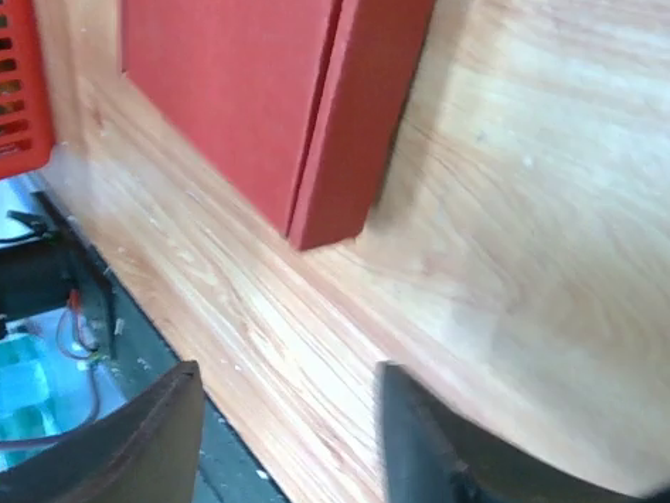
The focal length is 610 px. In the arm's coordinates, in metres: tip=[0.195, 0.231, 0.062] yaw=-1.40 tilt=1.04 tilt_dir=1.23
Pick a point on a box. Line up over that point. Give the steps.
Box: pixel (262, 80)
Going straight down, the gripper lands at: (416, 322)
Offset right in the picture ≈ -0.034 m
Offset up in the picture ≈ 0.065 m
Picture right, in the arm's axes = (cos(yaw), sin(yaw)) = (cos(-1.40), sin(-1.40)) = (0.170, -0.985)
Picture up, in the arm's axes = (-sin(yaw), cos(yaw)) = (0.985, 0.170)
Move = offset right × picture right + offset up × picture up = -0.034 × (0.170, -0.985) + 0.065 × (0.985, 0.170) = (0.058, 0.045) m
Target = tip + move = (0.195, 0.231) + (0.058, 0.045) = (0.253, 0.276) m
Distance to move = √(0.058² + 0.045²) = 0.073 m
Lined up to begin with (within 0.02 m)? 0.073 ≥ 0.02, so no
